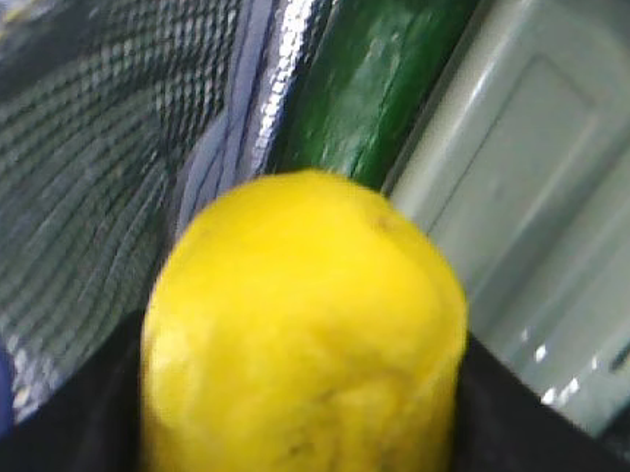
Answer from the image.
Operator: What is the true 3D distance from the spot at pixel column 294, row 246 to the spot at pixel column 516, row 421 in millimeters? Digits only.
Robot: 33
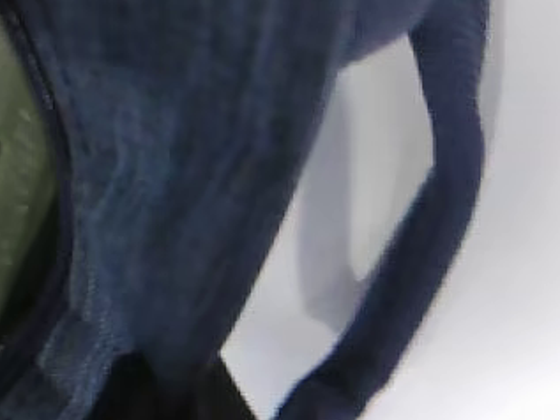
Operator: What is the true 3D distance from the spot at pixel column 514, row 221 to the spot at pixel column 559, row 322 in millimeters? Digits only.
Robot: 27
